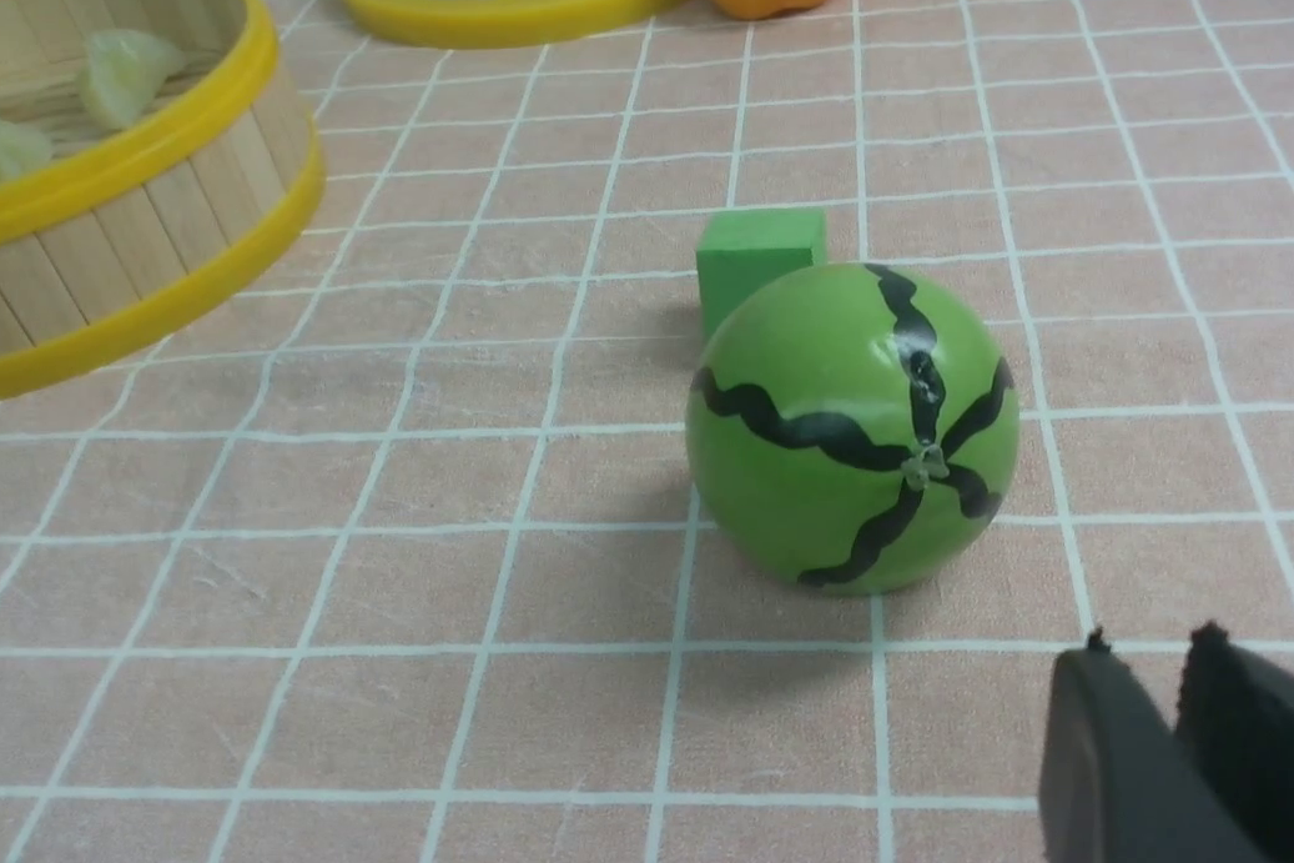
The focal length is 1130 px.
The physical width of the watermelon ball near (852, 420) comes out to 7.3 cm.
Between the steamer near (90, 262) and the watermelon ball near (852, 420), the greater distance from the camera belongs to the steamer.
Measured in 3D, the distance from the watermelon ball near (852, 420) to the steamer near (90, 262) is 27.9 cm.
